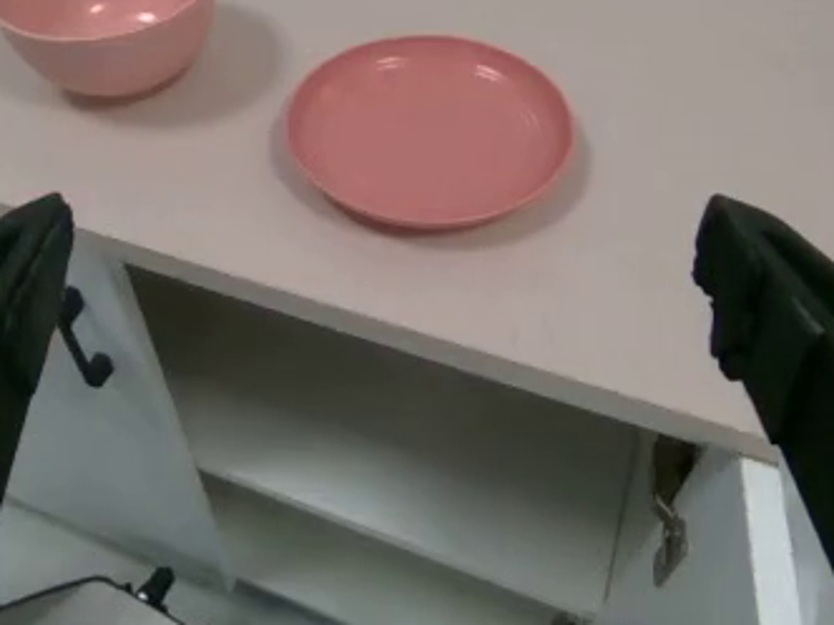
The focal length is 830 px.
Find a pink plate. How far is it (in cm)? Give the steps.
Pixel: (428, 119)
Edge pixels: (287, 133), (571, 133)
Size in the image = 571 - 287 = 284 px
Actual size: about 16.3 cm
Depth = focal length * actual size / size in the image = 830 * 16.3 / 284 = 47.6 cm
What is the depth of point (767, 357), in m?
0.104
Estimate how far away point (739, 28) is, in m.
0.542
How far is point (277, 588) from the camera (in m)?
0.950
